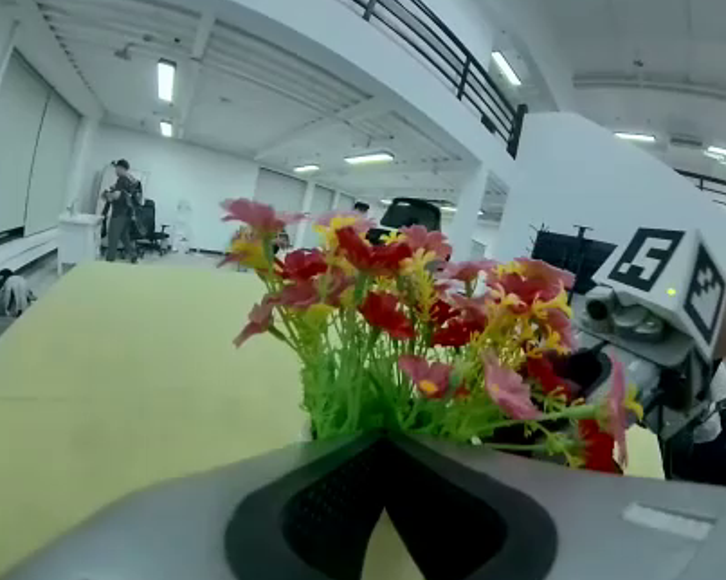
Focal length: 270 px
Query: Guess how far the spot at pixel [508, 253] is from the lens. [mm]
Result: 3736
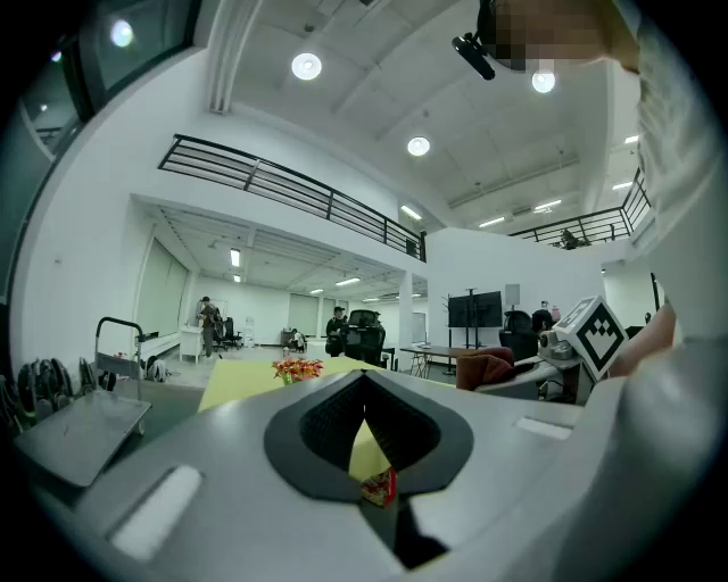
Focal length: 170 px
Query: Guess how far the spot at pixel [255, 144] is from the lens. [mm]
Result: 2358
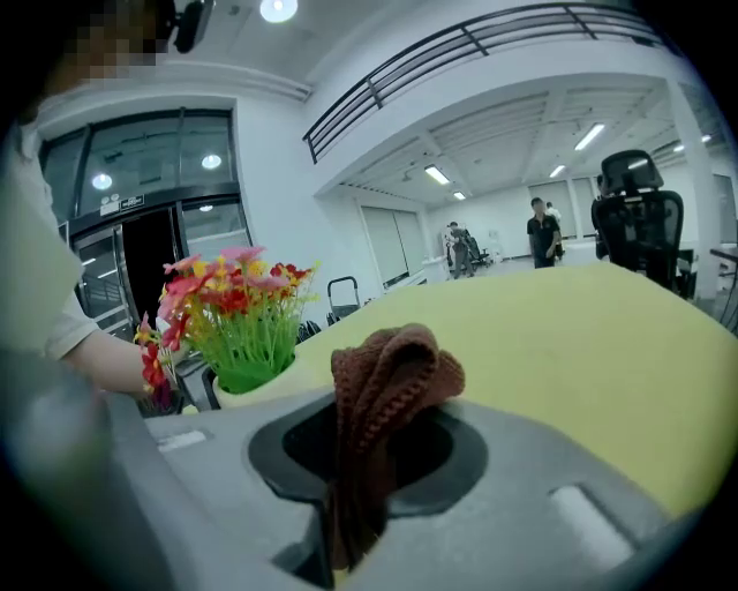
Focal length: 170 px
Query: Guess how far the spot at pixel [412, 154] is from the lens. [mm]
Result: 2505
